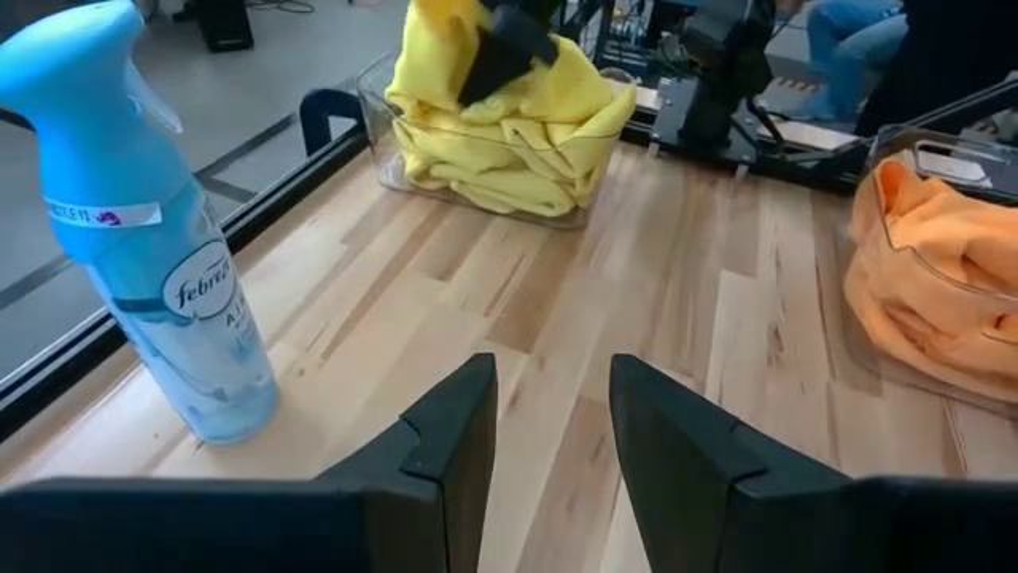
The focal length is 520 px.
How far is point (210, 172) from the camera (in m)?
2.015
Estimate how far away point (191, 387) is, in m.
0.280
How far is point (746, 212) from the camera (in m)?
0.564
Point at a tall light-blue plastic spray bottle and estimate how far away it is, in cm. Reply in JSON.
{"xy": [132, 220], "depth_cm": 20.9}
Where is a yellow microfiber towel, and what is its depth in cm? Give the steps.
Location: (514, 150)
Edge pixels: (394, 75), (611, 148)
Apparent span = √((611 − 394)² + (148 − 75)²) = 229 px
True span ≈ 20.8 cm
Distance from the camera = focal length × true span / apparent span = 520 × 20.8 / 229 = 47.2 cm
